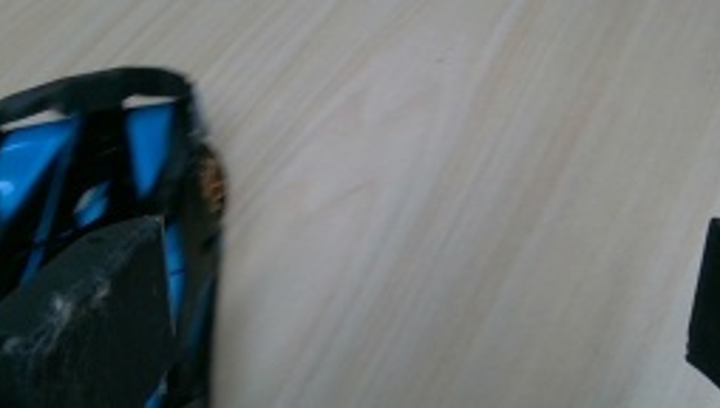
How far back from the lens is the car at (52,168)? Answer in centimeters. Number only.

16.9

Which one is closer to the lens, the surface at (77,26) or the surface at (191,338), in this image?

surface at (191,338)

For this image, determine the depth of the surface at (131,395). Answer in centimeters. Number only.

8.1

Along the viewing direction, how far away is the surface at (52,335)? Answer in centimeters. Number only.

6.4

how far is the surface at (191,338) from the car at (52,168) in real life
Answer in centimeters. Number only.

6.2

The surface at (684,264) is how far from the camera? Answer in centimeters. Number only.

15.5

